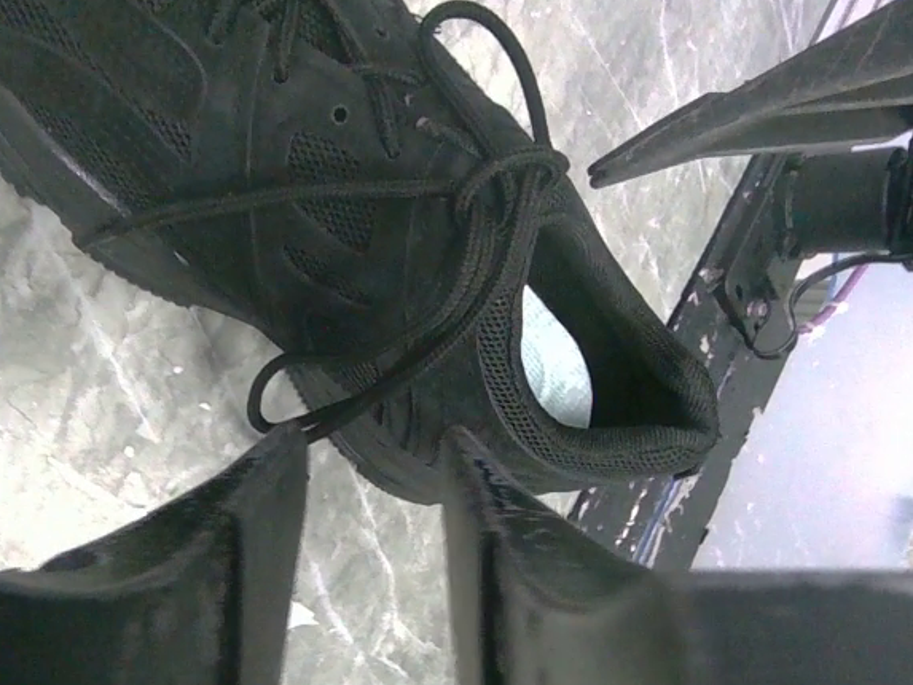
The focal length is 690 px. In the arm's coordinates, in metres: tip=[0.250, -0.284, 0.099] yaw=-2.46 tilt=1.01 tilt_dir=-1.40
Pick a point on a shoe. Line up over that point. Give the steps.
Shoe: at (270, 153)
Where the gripper would land: (206, 394)
Error right in the image ≈ -0.013 m, ignoring height (the point only appears right of the landing spot because of the viewpoint)
Error up in the image ≈ 0.063 m
Image right, in the arm's axes = (cos(yaw), sin(yaw)) = (cos(-2.46), sin(-2.46)) = (-0.777, -0.630)
Image up, in the arm's axes = (-sin(yaw), cos(yaw)) = (0.630, -0.777)
Move = error right · image right + error up · image up = -0.013 · (-0.777, -0.630) + 0.063 · (0.630, -0.777) = (0.050, -0.041) m
New position = tip + move = (0.250, -0.284) + (0.050, -0.041) = (0.300, -0.325) m
Length of the move = √(0.050² + (-0.041)²) = 0.065 m
Lined up to begin with (within 0.02 m)? 0.065 ≥ 0.02, so no
